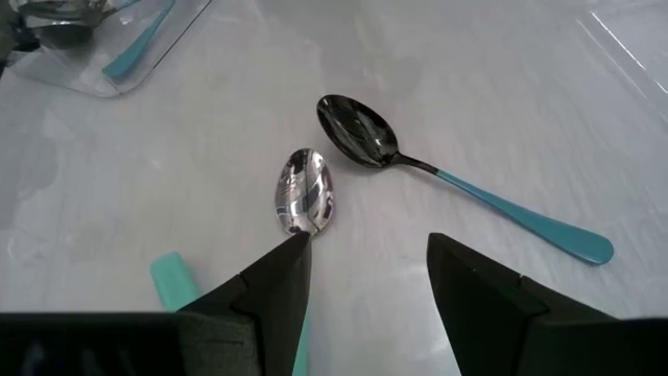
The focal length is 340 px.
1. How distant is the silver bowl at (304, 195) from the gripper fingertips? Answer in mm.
Approximately 104 millimeters.
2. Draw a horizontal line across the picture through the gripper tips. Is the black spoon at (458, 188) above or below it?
Above.
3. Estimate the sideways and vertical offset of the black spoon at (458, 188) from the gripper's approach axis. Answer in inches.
2.8 inches to the right; 0.9 inches down.
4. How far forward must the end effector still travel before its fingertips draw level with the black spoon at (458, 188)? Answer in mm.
Approximately 119 millimeters.
